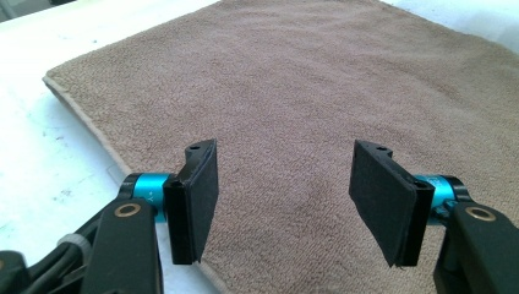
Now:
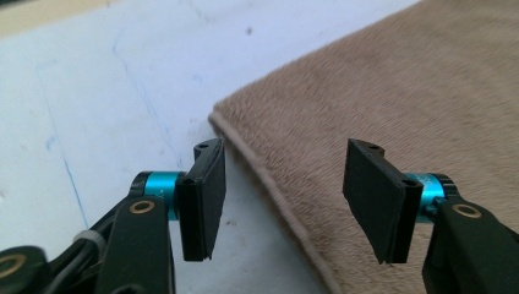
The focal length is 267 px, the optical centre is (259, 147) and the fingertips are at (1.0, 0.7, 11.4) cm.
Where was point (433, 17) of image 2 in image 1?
[208, 14]
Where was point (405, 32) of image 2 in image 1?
[186, 24]
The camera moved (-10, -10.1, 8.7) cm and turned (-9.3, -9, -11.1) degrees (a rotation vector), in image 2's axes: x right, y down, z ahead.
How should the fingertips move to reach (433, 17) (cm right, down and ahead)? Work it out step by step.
Match in image 1: (208, 14)
Lens distortion: small
Corrected for the turn = (208, 14) rotated by (9.3, 9, 11.1) degrees = (281, -48)
Shift in x = 281 - 433 = -152 px
Pixels from centre = 281 - 259 = 22 px
Depth = (focal length * move right - pixels from centre * move ahead) / shift = (267 * (-10) - 22 * 8.7) / (-152) = (-2670 - 191.4) / (-152) = -2861.4 / (-152) = 18.8 cm
Right of the camera ≈ 12.4 cm
Down from the camera ≈ -9.2 cm
From the fingertips = (right, down, depth) - fingertips = (12.4, -9.2, 18.8) - (1.0, 0.7, 11.4) = (11.4, -9.9, 7.4) cm
Between the fingers? no
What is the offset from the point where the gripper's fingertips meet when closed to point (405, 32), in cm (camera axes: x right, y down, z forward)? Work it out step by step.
Match in image 1: (186, 24)
Lens distortion: small
Corrected for the turn = (186, 24) rotated by (9.3, 9, 11.1) degrees = (255, -38)
Shift in x = 255 - 405 = -150 px
Pixels from centre = 255 - 259 = -4 px
Depth = (focal length * move right - pixels from centre * move ahead) / shift = (267 * (-10) - (-4) * 8.7) / (-150) = (-2670 - (-34.8)) / (-150) = -2635.2 / (-150) = 17.6 cm
Right of the camera = (x - centre x) * depth / focal length = (405 - 259) * 17.6 / 267 = 9.6 cm
Down from the camera = (y - centre y) * depth / focal length = (32 - 147) * 17.6 / 267 = -7.6 cm
From the fingertips = (right, down, depth) - fingertips = (9.6, -7.6, 17.6) - (1.0, 0.7, 11.4) = (8.6, -8.3, 6.2) cm
Between the fingers? no
